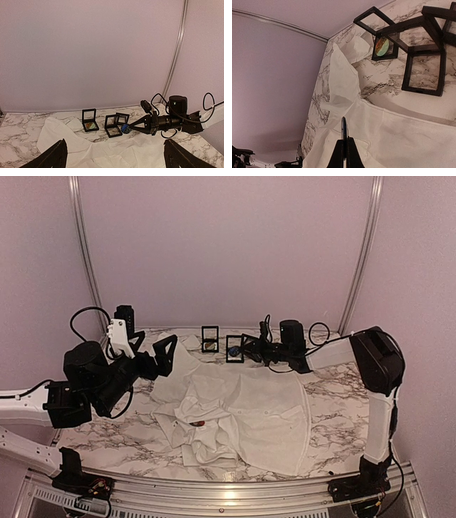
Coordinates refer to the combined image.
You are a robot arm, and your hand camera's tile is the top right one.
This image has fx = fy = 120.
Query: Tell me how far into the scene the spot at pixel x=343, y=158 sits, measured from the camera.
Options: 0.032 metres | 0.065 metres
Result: 0.065 metres
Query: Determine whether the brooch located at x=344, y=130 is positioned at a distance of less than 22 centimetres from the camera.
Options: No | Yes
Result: Yes
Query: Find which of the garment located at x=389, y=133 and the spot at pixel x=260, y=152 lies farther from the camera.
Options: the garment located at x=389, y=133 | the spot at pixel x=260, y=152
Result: the spot at pixel x=260, y=152
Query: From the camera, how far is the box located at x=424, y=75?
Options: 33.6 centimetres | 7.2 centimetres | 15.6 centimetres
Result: 15.6 centimetres
